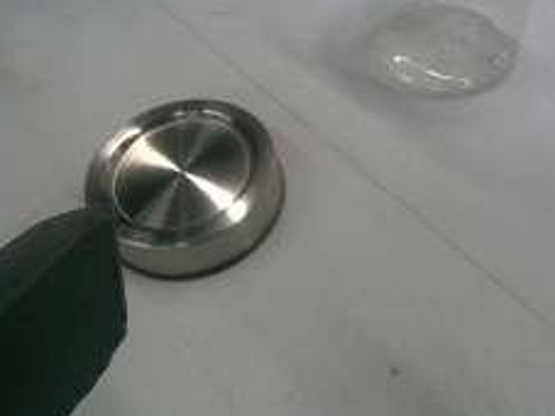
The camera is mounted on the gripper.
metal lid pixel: (187,187)
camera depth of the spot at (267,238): 8 inches.
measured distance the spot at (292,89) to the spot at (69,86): 4 inches.
